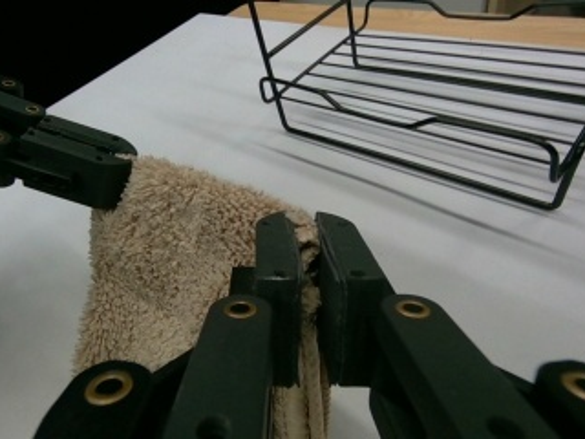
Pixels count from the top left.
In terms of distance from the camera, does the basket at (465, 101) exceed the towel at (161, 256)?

yes

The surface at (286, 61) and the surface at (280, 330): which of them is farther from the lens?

the surface at (286, 61)

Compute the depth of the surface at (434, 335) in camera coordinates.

6.2 centimetres

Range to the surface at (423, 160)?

27.3 centimetres

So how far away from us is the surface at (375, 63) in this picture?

37.6 centimetres

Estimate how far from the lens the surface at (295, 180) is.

28.7 centimetres

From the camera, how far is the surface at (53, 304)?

25.4 centimetres

